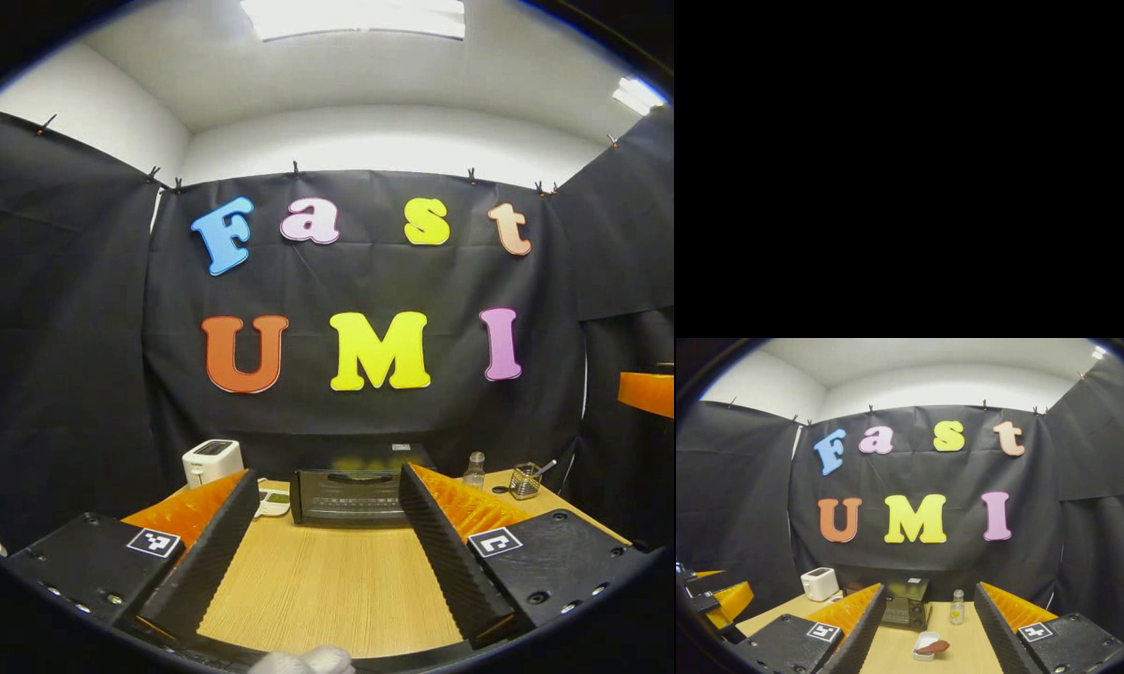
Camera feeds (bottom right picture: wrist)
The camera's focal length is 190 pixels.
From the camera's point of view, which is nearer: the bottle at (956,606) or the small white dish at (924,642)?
small white dish
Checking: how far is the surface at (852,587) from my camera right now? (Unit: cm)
66.4
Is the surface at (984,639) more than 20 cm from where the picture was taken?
yes
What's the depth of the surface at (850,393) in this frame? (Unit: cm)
143.8
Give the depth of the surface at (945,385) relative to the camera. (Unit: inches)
47.2
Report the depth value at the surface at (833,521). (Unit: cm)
111.7
